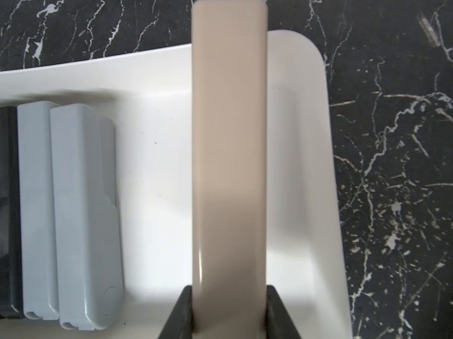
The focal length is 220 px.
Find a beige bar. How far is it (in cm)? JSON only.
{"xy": [229, 23], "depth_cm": 7.4}
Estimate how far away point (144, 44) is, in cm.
19.4
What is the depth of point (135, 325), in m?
0.166
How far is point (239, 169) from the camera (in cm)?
7.4
